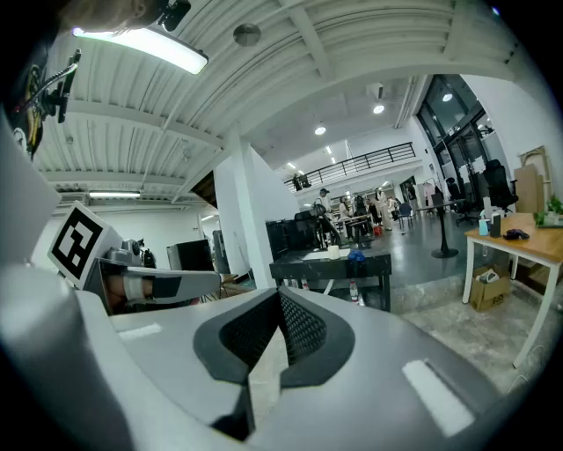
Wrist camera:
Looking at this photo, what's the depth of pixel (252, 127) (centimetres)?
The camera is 160.2 centimetres from pixel (252, 127).
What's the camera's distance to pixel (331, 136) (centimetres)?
588.6 centimetres from the camera.
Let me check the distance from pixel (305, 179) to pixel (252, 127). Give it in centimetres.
roughly 603.3 centimetres
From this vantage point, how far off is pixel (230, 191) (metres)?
About 2.562 metres from the camera.
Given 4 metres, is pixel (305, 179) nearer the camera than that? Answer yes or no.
no
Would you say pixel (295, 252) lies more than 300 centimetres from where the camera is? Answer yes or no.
no
